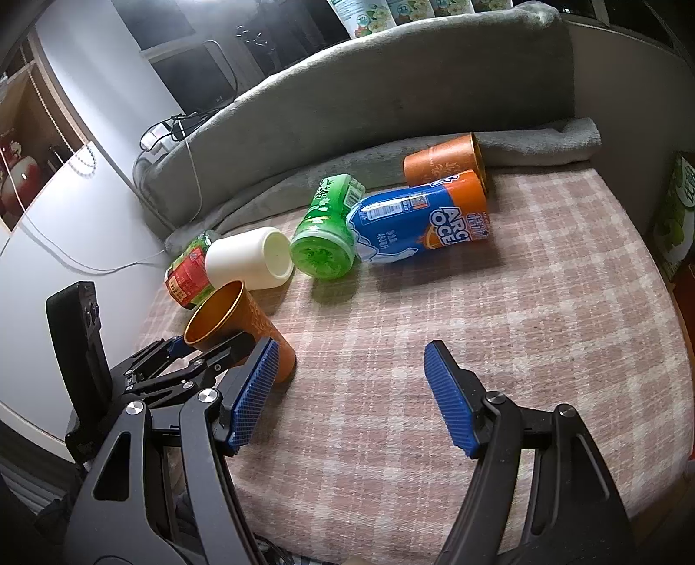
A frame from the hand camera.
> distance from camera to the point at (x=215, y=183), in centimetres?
44.0 centimetres.
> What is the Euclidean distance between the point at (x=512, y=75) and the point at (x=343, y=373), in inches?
15.0 inches.
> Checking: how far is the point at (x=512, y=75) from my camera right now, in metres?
0.209 metres.
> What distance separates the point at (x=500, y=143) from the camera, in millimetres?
248 millimetres.
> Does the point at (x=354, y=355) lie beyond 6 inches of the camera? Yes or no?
Yes.
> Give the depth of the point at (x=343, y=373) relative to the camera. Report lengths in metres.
0.211 metres.
